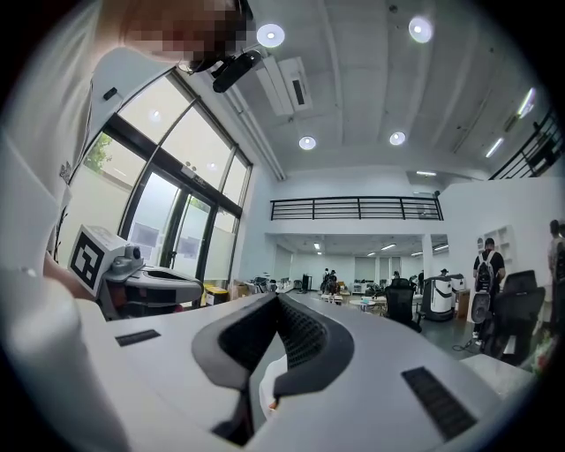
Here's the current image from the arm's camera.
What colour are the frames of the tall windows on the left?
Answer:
The frames of the tall windows are black.
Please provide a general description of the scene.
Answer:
The photo shows a spacious, bright indoor workspace with a high ceiling, seen through a wide-angle lens above a gripper. Tall windows and a glass door line the left side, while an upper level overlooks the room at the back. Several people, office chairs and cluttered tables are visible in the background.
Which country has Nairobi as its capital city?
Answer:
Nairobi is the capital city of Kenya.
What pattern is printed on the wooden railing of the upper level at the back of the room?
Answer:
The railing is plain black bars, without a pattern.
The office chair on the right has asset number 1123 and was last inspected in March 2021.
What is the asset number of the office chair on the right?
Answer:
Asset number 1123.
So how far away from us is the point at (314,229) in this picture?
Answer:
4.11m
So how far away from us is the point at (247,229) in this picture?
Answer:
3.71m
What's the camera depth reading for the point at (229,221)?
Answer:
3.54m
